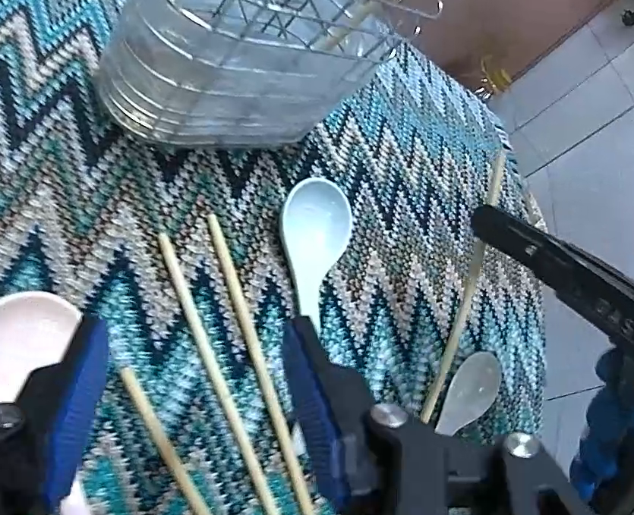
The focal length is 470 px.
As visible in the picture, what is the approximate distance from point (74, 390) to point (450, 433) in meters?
0.267

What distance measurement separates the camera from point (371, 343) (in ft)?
0.922

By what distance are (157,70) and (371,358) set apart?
0.199 m

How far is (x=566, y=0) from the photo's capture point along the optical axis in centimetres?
87.9

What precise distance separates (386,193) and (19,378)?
268 millimetres

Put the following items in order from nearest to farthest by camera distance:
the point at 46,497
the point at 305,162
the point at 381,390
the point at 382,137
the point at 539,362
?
the point at 46,497, the point at 381,390, the point at 305,162, the point at 382,137, the point at 539,362

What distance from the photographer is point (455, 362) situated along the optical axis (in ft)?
1.059

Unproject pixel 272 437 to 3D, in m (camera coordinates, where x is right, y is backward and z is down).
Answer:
(-0.018, -0.220, 0.090)

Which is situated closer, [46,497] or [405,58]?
[46,497]

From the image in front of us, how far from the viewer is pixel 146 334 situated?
0.199 metres

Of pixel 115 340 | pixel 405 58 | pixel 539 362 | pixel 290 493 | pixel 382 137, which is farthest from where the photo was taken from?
pixel 405 58

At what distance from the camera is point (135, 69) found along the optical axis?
0.616 ft

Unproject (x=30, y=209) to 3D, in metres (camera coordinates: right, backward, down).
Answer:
(-0.128, -0.182, -0.020)

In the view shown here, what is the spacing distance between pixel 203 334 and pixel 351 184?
0.156 m

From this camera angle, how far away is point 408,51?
460mm

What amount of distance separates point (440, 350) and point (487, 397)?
56mm

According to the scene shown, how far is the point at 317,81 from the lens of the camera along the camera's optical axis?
0.726 feet

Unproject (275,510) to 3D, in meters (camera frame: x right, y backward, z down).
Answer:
(-0.013, -0.206, 0.125)

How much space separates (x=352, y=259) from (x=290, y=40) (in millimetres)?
149

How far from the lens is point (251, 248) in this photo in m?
0.250

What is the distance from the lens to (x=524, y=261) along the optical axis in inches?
8.80

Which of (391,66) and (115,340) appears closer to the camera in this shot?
(115,340)
